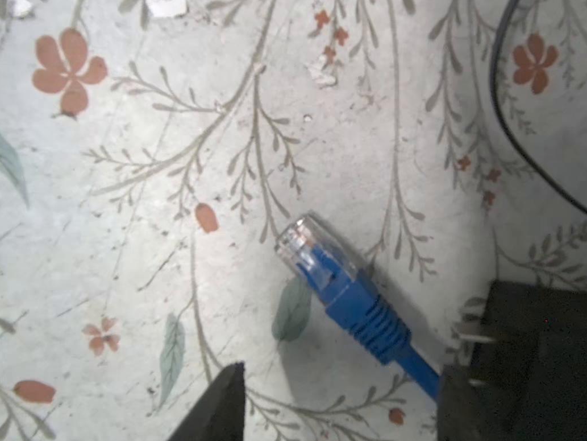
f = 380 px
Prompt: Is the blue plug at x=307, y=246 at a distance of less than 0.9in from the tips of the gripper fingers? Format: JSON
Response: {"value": false}

